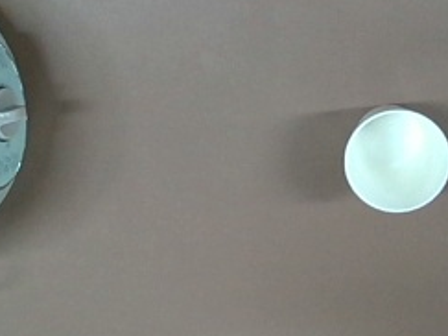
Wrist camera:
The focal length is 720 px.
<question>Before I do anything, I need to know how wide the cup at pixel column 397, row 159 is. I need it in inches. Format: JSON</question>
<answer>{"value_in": 3.0}</answer>
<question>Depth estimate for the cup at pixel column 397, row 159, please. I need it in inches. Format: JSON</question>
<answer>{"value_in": 21.3}</answer>
